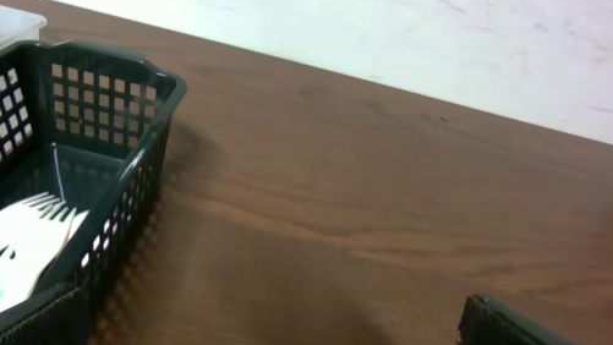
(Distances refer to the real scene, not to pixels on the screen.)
Question: how far apart the spot at (70, 85) and the spot at (332, 224)
Answer: Roughly 23.1 cm.

Question: What's the distance from my viewpoint to the spot at (399, 47)?
Answer: Roughly 55.5 cm.

Question: please estimate depth for the spot at (608, 129)
Answer: Roughly 62.1 cm.

Question: Less than 15 cm between the lens and the spot at (70, 85)?
Answer: No.

Question: Depth reading at the spot at (456, 140)?
Answer: Roughly 51.8 cm.

Question: Checking: how far is the spot at (490, 295) from my camera right now?
Answer: Roughly 32.0 cm.

Question: Now determine: the spot at (86, 25) or the spot at (332, 224), which is farther from the camera?
Answer: The spot at (86, 25).

Question: how far is it the spot at (399, 47) to the spot at (456, 140)
Answer: Roughly 14.9 cm.

